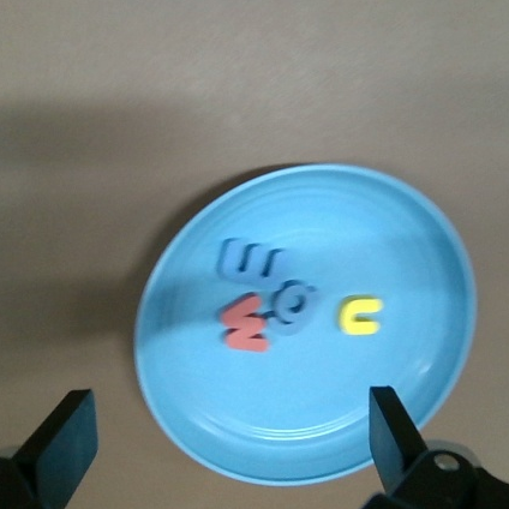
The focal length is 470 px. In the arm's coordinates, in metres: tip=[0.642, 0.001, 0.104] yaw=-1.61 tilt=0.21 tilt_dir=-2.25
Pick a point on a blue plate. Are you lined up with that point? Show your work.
Blue plate: pixel (318, 286)
Going straight down, the gripper lands at: (212, 287)
Offset right in the picture ≈ 0.063 m
Offset up in the picture ≈ -0.006 m
Picture right, in the arm's axes = (cos(yaw), sin(yaw)) = (cos(-1.61), sin(-1.61)) = (-0.039, -0.999)
Picture up, in the arm's axes = (-sin(yaw), cos(yaw)) = (0.999, -0.039)
Move = offset right × picture right + offset up × picture up = 0.063 × (-0.039, -0.999) + (-0.006) × (0.999, -0.039) = (-0.008, -0.063) m
Goal = tip + move = (0.642, 0.001) + (-0.008, -0.063) = (0.634, -0.062) m
Length of the move = √((-0.008)² + (-0.063)²) = 0.064 m
Lined up (within 0.02 m)? 0.064 ≥ 0.02, so no
